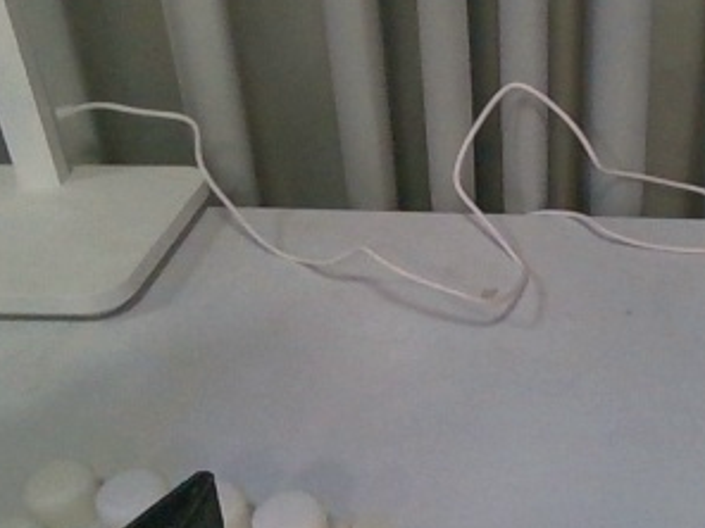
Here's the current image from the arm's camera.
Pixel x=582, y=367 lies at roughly 447 mm from the camera.
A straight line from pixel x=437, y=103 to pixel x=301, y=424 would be 239 mm long.
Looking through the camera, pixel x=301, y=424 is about 436 mm away.
